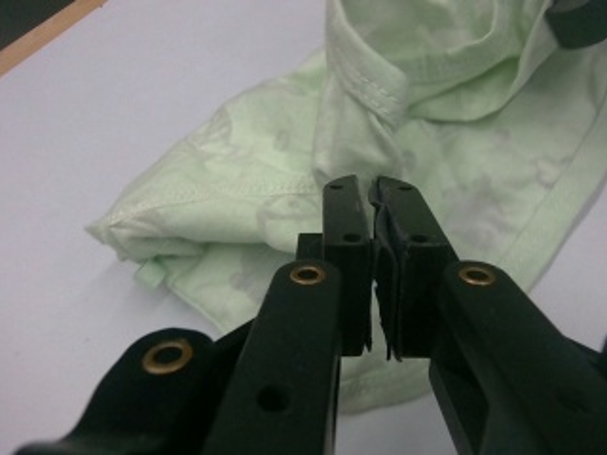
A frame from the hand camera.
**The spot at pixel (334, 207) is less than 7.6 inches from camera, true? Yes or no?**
Yes

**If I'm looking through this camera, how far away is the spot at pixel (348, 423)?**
11.4 centimeters

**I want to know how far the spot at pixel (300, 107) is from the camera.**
16.8 centimeters

